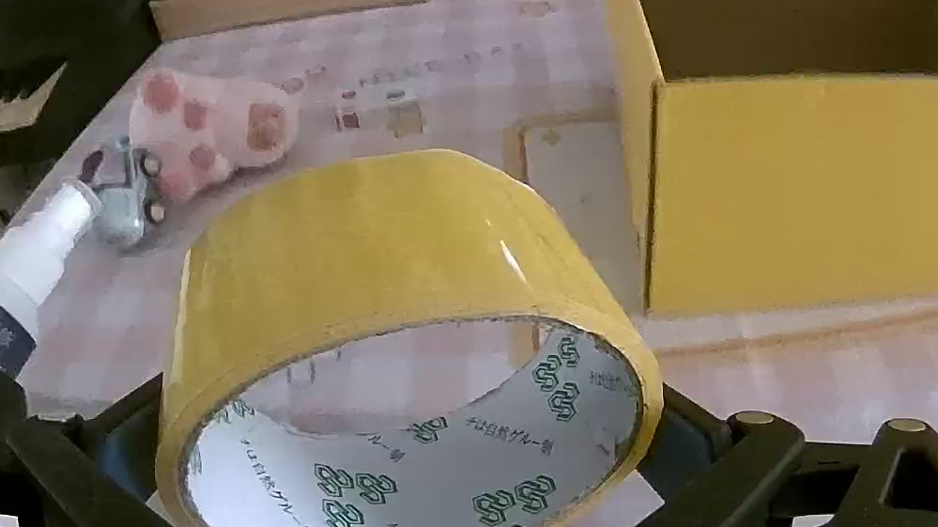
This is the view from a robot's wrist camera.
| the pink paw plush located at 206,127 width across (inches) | 3 |
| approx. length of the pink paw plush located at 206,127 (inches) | 4 |
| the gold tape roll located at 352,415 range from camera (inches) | 11 |
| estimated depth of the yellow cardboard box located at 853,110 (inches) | 8 |
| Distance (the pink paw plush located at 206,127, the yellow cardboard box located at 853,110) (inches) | 14 |
